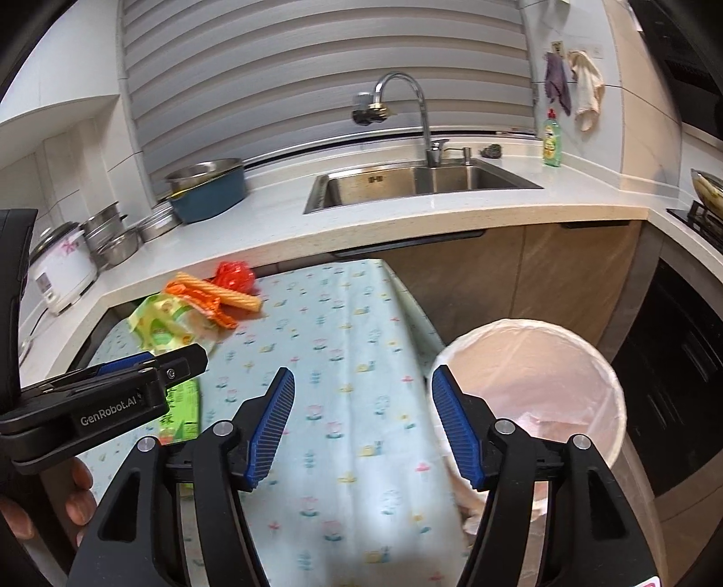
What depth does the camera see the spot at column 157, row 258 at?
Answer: 56.2 cm.
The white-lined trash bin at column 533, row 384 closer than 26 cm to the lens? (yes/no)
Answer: No.
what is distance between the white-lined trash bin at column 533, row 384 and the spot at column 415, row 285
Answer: About 30.0 cm, straight-line.
